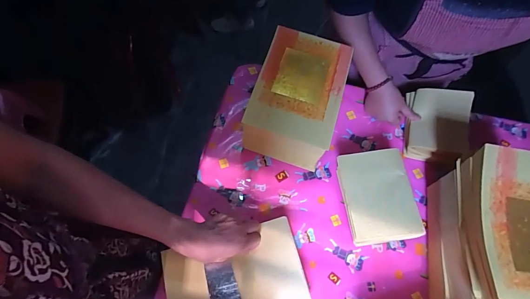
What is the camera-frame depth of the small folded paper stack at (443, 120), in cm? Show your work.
Opposite edges: (438, 88), (438, 160)
True size parallel to the image plane ≈ 15.6 cm
Size in pixels = 160 - 88 = 72 px
Focal length ≈ 310 px
Distance = focal length · true size / size in pixels = 310 · 15.6 / 72 = 67.2 cm
